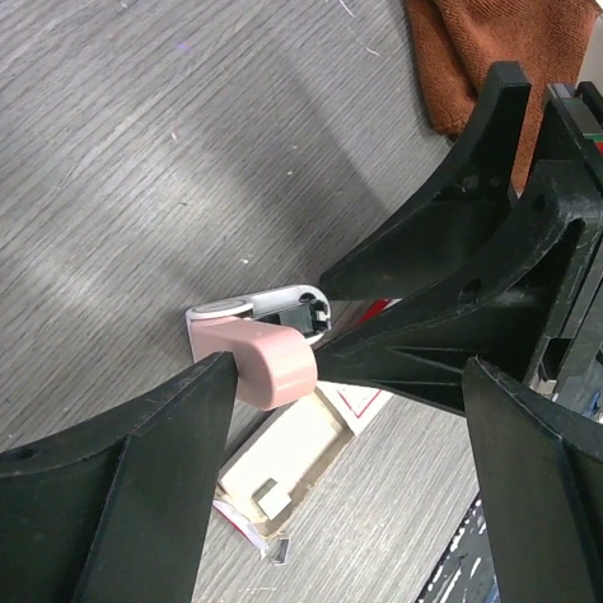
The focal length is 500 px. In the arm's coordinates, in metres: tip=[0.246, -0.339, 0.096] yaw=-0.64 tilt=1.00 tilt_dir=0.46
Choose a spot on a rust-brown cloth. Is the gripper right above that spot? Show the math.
Rust-brown cloth: pixel (461, 34)
Spot straight below the gripper: (241, 340)
Offset right in the image ≈ 0.096 m
Offset up in the image ≈ 0.146 m
Image right, in the arm's axes = (cos(yaw), sin(yaw)) = (cos(-0.64), sin(-0.64)) = (0.802, -0.597)
Image up, in the arm's axes = (-sin(yaw), cos(yaw)) = (0.597, 0.802)
Move = offset right * image right + offset up * image up = 0.096 * (0.802, -0.597) + 0.146 * (0.597, 0.802) = (0.164, 0.060) m
New position = tip + move = (0.246, -0.339) + (0.164, 0.060) = (0.410, -0.279) m
Length of the move = sqrt(0.164^2 + 0.060^2) = 0.175 m
Lined up (within 0.02 m)? 0.175 >= 0.02, so no
